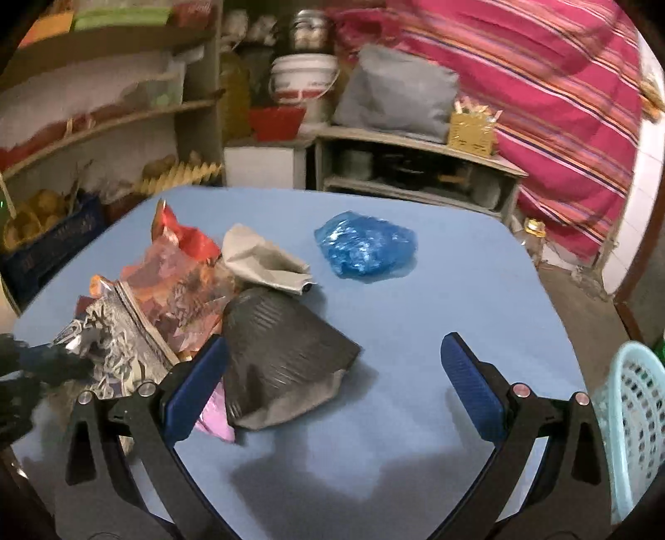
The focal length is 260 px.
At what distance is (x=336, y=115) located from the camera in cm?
98.1

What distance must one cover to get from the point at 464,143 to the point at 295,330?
0.861m

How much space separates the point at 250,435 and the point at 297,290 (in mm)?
104

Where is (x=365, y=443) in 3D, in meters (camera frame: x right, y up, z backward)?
(0.021, -0.112, -0.132)

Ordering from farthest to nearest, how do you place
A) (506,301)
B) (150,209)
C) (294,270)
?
(150,209) > (506,301) > (294,270)

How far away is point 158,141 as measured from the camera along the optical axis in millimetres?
777

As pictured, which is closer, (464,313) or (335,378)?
(335,378)

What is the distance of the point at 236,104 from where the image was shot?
873mm

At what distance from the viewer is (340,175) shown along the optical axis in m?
1.000

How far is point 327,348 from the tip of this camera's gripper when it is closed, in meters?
0.018

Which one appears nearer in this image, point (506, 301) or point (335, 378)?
point (335, 378)

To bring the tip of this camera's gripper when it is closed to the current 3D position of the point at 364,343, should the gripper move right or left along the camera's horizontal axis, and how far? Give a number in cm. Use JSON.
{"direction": "right", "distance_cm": 2.5}

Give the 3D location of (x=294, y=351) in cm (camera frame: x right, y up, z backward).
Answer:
(-2.1, -4.9, -13.8)

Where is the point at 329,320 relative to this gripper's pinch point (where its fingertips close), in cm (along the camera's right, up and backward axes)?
(-0.3, -1.1, -8.8)

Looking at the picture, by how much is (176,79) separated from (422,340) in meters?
0.977

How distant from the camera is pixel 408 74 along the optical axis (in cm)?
69.6

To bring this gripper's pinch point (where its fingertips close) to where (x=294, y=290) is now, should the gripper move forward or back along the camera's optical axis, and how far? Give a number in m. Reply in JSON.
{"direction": "forward", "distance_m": 0.041}

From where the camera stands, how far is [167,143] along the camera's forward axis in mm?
828

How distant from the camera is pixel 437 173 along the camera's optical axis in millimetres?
877

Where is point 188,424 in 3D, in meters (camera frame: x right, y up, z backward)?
(-0.048, -0.053, -0.064)

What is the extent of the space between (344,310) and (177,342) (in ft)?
0.465

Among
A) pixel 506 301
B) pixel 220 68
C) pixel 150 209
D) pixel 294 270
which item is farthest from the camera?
pixel 220 68

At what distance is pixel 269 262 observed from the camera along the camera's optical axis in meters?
0.192

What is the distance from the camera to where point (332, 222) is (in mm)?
298

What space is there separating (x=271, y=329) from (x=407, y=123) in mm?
908

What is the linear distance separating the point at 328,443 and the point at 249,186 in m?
0.947

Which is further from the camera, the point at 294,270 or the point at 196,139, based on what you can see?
the point at 196,139
